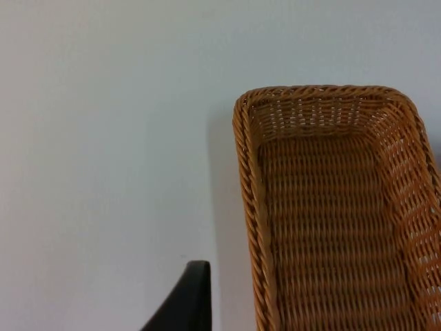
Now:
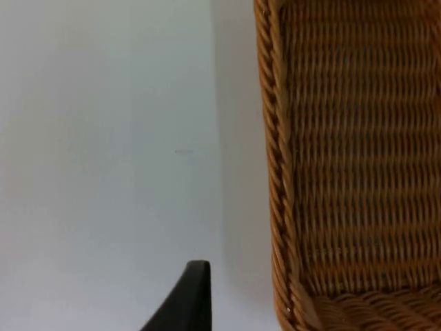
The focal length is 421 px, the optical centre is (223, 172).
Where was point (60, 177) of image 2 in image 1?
[77, 283]
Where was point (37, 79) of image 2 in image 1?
[66, 208]
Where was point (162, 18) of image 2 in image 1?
[162, 162]
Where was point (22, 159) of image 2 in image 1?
[48, 269]
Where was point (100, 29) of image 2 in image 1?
[115, 171]
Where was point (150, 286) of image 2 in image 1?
out of view
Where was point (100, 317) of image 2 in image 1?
out of view
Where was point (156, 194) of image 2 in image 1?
[153, 295]
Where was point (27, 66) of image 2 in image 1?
[59, 199]
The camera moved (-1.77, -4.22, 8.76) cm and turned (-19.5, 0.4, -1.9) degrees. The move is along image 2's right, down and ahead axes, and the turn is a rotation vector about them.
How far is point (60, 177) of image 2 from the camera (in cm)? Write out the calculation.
In image 1: (77, 283)
Lens distortion: small
Corrected for the turn = (77, 283) rotated by (19.5, -0.4, 1.9) degrees = (77, 132)
Disparity in y = 132 - 177 = -45 px
Pixels from centre = 132 - 172 = -40 px
Depth = (focal length · move down - pixels from centre · move ahead) / disparity = (421 · (-4.22) - (-40) · 8.76) / (-45) = (-1776.62 - (-350.4)) / (-45) = -1426.22 / (-45) = 31.7 cm
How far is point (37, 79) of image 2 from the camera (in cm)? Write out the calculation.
In image 1: (66, 208)
Lens distortion: small
Corrected for the turn = (66, 208) rotated by (19.5, -0.4, 1.9) degrees = (59, 57)
Disparity in x = 59 - 37 = 22 px
Pixels from centre = 59 - 223 = -164 px
Depth = (focal length · move right - pixels from centre · move ahead) / disparity = (421 · (-1.77) - (-164) · 8.76) / 22 = (-745.17 - (-1436.64)) / 22 = 691.47 / 22 = 31.4 cm
